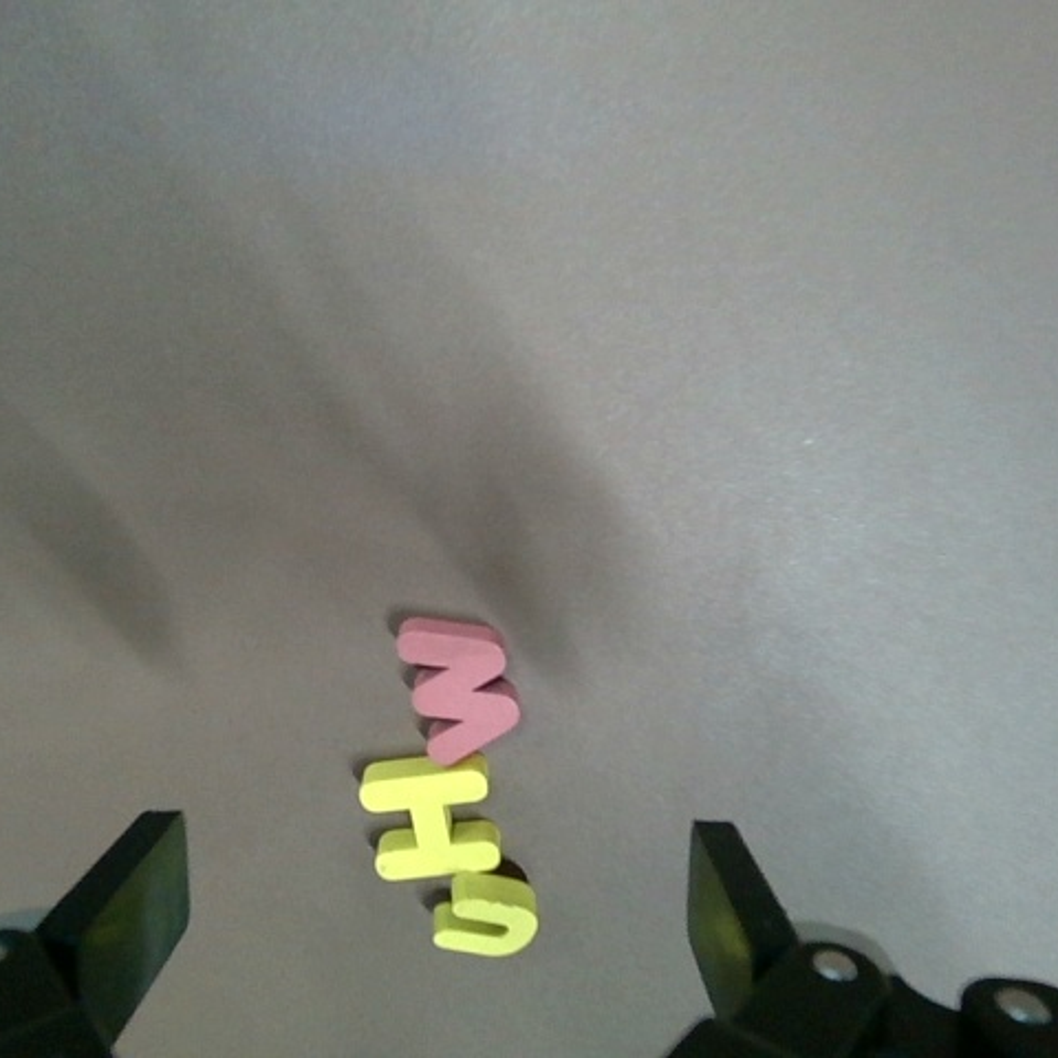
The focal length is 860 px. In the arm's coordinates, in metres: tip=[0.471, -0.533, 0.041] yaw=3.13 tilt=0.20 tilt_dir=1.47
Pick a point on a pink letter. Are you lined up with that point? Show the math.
Pink letter: pixel (459, 691)
Going straight down, the gripper lands at: (452, 757)
Offset right in the image ≈ 0.003 m
Offset up in the image ≈ 0.017 m
Image right, in the arm's axes = (cos(yaw), sin(yaw)) = (cos(3.13), sin(3.13)) = (-1.000, 0.012)
Image up, in the arm's axes = (-sin(yaw), cos(yaw)) = (-0.012, -1.000)
Move = offset right · image right + offset up · image up = 0.003 · (-1.000, 0.012) + 0.017 · (-0.012, -1.000) = (-0.003, -0.017) m
Target = tip + move = (0.471, -0.533) + (-0.003, -0.017) = (0.468, -0.550) m
Distance to move = √((-0.003)² + (-0.017)²) = 0.017 m
Lined up (within 0.02 m)? 0.017 < 0.02, so yes
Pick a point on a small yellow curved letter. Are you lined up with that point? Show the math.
Small yellow curved letter: pixel (488, 909)
Going straight down, the gripper lands at: (452, 757)
Offset right in the image ≈ 0.007 m
Offset up in the image ≈ -0.042 m
Image right, in the arm's axes = (cos(yaw), sin(yaw)) = (cos(3.13), sin(3.13)) = (-1.000, 0.012)
Image up, in the arm's axes = (-sin(yaw), cos(yaw)) = (-0.012, -1.000)
Move = offset right · image right + offset up · image up = 0.007 · (-1.000, 0.012) + (-0.042) · (-0.012, -1.000) = (-0.006, 0.042) m
Target = tip + move = (0.471, -0.533) + (-0.006, 0.042) = (0.465, -0.491) m
Distance to move = √((-0.006)² + 0.042²) = 0.042 m
Lined up (within 0.02 m)? 0.042 ≥ 0.02, so no
